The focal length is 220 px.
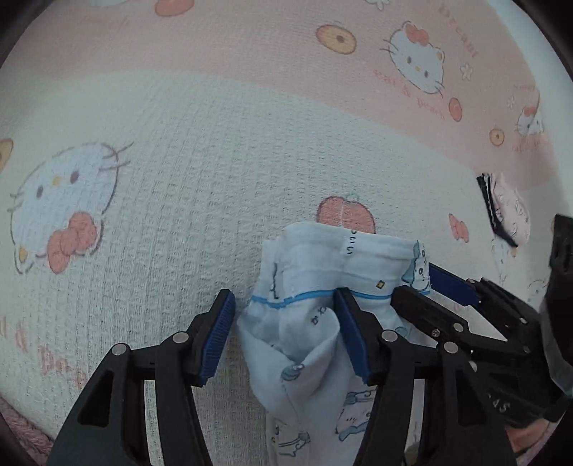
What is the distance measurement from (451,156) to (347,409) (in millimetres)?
342

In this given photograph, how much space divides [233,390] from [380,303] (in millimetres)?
96

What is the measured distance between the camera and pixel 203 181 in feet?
0.416

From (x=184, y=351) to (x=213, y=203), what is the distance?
0.084 metres

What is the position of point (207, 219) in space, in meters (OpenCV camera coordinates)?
(-0.043, -0.010, 0.121)

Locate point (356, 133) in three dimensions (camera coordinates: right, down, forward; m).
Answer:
(0.070, -0.097, 0.182)

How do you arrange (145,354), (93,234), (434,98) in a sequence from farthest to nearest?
(434,98) → (93,234) → (145,354)

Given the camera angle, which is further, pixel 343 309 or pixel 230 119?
pixel 230 119

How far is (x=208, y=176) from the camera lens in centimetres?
12.8

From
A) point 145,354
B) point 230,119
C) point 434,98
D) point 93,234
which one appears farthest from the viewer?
point 434,98

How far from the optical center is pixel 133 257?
0.332 ft

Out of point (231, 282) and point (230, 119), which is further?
point (230, 119)

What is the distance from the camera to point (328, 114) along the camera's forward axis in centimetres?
17.9

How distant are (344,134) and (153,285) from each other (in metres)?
0.186

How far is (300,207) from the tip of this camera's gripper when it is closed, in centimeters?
5.6

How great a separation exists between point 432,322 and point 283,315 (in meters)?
0.083

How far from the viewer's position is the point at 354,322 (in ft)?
0.283

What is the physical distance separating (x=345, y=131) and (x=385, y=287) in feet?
0.459

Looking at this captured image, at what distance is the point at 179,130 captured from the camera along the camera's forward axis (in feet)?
0.432

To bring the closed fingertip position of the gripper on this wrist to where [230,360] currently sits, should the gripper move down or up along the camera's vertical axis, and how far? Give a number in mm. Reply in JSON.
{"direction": "down", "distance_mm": 31}

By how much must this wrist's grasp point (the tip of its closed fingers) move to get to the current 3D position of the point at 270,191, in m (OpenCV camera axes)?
(-0.007, -0.063, 0.006)

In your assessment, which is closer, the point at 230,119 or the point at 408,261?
the point at 408,261

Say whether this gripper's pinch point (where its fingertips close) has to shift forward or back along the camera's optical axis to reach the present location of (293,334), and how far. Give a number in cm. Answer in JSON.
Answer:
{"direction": "back", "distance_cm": 3.6}

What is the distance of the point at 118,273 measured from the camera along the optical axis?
96 millimetres

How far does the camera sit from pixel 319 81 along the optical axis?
0.196 m

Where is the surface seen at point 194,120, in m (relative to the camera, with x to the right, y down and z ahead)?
(-0.066, -0.087, 0.138)

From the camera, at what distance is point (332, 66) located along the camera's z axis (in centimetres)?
21.5
